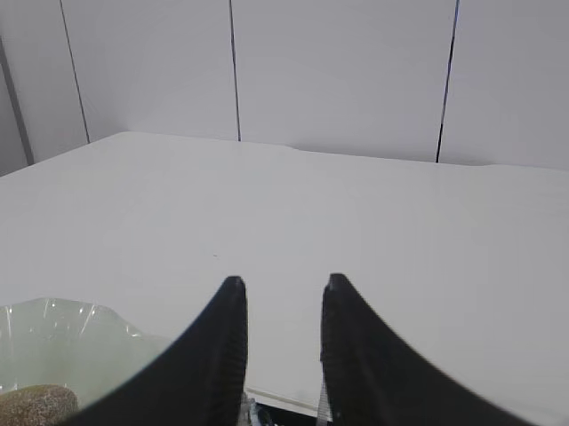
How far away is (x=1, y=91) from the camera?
1.11 m

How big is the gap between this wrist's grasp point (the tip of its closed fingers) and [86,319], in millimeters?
267

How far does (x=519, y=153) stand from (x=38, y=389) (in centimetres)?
76.6

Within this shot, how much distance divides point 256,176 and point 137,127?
43.8 centimetres

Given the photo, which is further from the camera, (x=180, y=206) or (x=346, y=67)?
(x=346, y=67)

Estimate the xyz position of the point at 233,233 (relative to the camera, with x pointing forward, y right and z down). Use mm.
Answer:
(553, -67, 49)

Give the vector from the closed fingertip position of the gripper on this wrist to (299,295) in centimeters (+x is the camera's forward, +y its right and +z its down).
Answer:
(30.8, 1.4, 7.3)

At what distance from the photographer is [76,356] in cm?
32.3

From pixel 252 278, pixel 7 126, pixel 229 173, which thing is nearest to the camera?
pixel 252 278

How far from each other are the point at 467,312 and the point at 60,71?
3.413 feet

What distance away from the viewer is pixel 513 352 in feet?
1.15

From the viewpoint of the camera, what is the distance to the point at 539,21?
0.68 metres

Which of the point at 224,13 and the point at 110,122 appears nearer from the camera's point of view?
the point at 224,13

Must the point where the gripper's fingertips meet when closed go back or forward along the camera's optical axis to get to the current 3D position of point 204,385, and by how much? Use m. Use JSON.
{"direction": "back", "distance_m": 0.051}

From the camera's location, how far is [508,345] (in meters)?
0.36

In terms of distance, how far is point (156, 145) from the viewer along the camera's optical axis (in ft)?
3.01

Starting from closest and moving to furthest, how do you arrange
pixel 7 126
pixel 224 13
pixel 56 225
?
pixel 56 225 < pixel 224 13 < pixel 7 126

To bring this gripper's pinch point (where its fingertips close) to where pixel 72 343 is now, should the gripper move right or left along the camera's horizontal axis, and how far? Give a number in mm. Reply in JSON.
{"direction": "left", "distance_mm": 158}

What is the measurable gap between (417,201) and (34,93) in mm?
990

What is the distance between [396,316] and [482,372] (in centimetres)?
8.3

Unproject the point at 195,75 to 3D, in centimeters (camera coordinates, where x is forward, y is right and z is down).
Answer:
(91.8, -19.1, -25.2)

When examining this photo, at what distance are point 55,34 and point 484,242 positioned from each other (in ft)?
3.29

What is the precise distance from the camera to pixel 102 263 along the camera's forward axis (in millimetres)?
496

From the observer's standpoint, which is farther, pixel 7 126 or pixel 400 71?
pixel 7 126

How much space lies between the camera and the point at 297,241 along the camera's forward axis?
20.88 inches

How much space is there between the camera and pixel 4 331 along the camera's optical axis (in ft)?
1.08

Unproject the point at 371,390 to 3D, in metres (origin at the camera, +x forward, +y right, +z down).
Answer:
(0.068, 0.013, 0.030)
